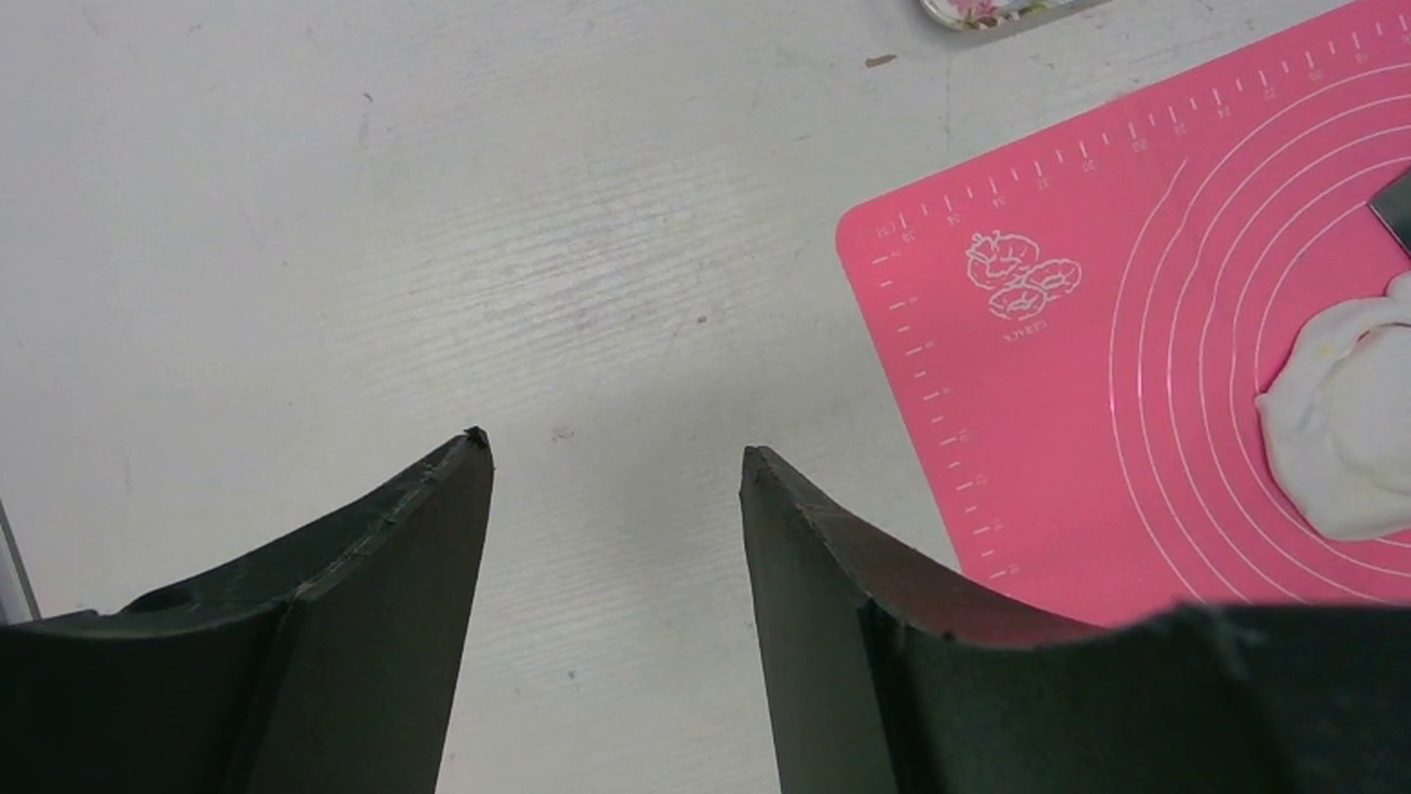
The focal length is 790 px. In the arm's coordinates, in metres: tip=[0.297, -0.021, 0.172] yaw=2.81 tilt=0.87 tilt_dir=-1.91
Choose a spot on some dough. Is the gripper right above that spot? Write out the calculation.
Dough: at (1334, 405)
Where the gripper would land: (625, 406)
Error right in the image ≈ 0.278 m
Error up in the image ≈ 0.003 m
Image right, in the arm's axes = (cos(yaw), sin(yaw)) = (cos(2.81), sin(2.81)) = (-0.946, 0.326)
Image up, in the arm's axes = (-sin(yaw), cos(yaw)) = (-0.326, -0.946)
Move = error right × image right + error up × image up = 0.278 × (-0.946, 0.326) + 0.003 × (-0.326, -0.946) = (-0.264, 0.088) m
Goal = tip + move = (0.297, -0.021) + (-0.264, 0.088) = (0.033, 0.067) m
Length of the move = √((-0.264)² + 0.088²) = 0.278 m
Lined up (within 0.02 m)? 0.278 ≥ 0.02, so no
